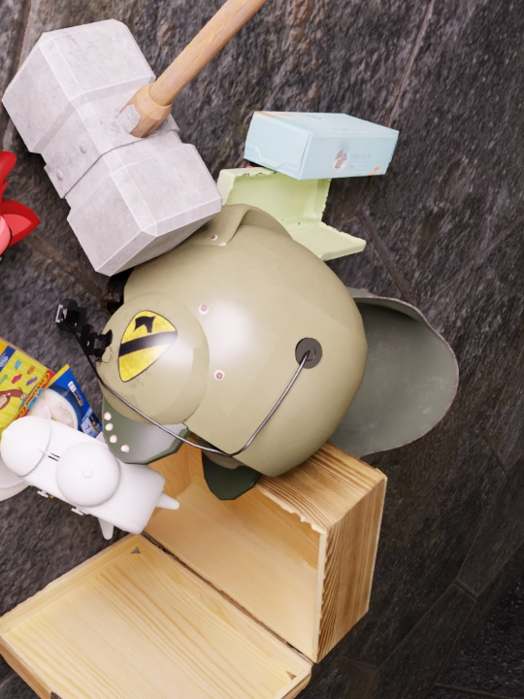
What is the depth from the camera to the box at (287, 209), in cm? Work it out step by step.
Edges: (221, 170), (362, 250)
Actual size parallel to the image plane ≈ 16.9 cm
Size in the image = √((362 - 221)² + (250 - 170)²) = 162 px
Focal length ≈ 890 px
Distance from the camera = focal length · actual size / size in the image = 890 · 16.9 / 162 = 92.8 cm
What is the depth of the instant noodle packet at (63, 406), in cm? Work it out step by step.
Edges: (29, 406), (101, 430)
Actual size parallel to the image plane ≈ 7.3 cm
Size in the image = √((101 - 29)² + (430 - 406)²) = 76 px
Distance from the camera = focal length · actual size / size in the image = 890 · 7.3 / 76 = 85.5 cm
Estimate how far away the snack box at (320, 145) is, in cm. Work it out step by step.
Edges: (244, 143), (394, 149)
Actual size parallel to the image plane ≈ 15.8 cm
Size in the image = √((394 - 244)² + (149 - 143)²) = 150 px
Distance from the camera = focal length · actual size / size in the image = 890 · 15.8 / 150 = 93.7 cm
